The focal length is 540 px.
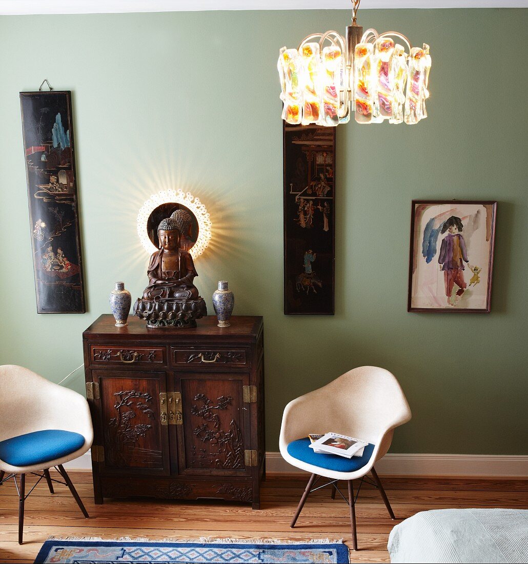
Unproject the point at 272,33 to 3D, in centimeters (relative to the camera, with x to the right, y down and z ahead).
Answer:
(5, -150, 323)

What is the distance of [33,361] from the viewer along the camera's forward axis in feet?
12.1

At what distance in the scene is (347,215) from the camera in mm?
3398

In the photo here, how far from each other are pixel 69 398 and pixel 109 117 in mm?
1759

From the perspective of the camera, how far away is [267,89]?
329cm

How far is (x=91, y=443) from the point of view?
315 cm

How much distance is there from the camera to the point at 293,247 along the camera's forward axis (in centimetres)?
343

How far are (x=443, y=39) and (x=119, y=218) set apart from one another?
7.47ft

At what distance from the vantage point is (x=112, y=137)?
3.39 meters

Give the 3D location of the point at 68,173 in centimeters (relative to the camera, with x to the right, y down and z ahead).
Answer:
(-125, -69, 342)

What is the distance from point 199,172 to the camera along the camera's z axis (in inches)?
134

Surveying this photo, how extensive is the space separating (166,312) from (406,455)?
1.89 metres

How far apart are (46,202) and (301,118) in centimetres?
237

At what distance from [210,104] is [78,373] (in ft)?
6.58

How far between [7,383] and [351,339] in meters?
2.20

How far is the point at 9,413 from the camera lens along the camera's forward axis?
3.31 m

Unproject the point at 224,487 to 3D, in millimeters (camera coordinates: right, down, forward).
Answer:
(-240, 1241, 3242)

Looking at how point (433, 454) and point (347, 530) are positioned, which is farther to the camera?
point (433, 454)

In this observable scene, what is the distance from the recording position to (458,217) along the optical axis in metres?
3.35
